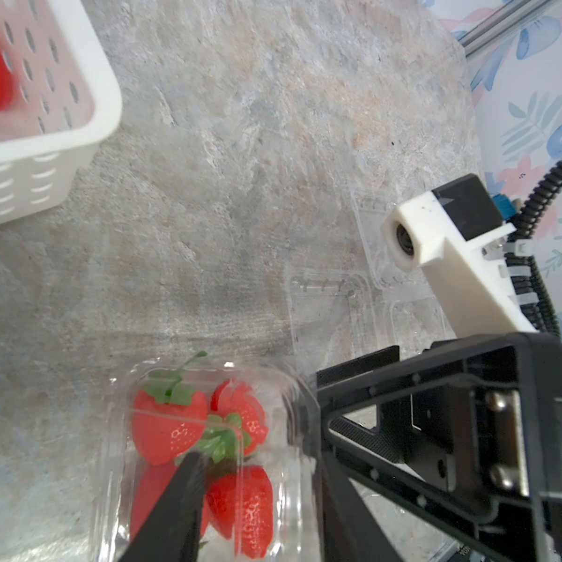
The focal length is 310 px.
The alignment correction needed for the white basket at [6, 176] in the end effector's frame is 9 cm left and 7 cm up.
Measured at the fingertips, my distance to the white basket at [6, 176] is 13 cm.
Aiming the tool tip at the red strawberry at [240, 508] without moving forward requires 1 cm left and 2 cm down.
